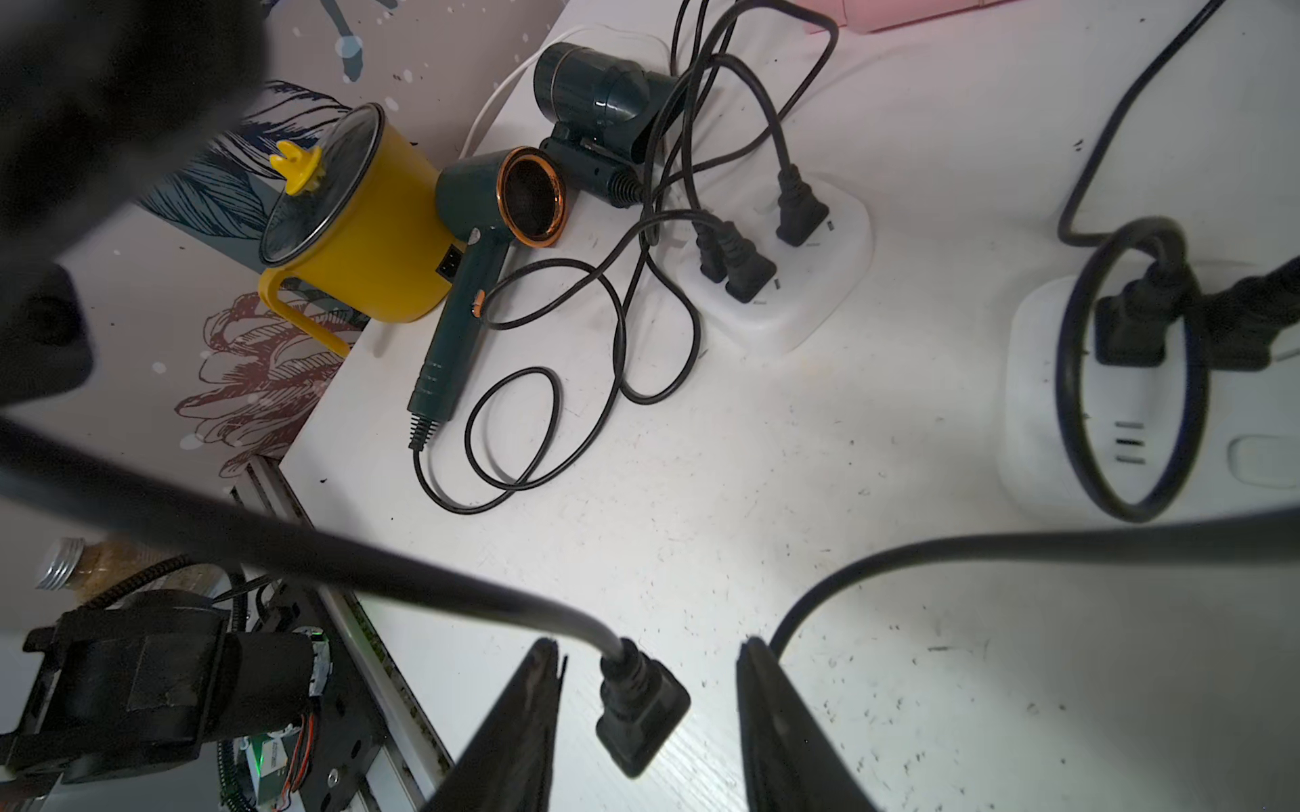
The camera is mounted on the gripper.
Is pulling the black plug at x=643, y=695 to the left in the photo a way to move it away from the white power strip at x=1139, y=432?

Yes.

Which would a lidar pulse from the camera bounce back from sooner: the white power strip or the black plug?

The black plug.

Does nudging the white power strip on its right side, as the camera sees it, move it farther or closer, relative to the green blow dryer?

Closer.

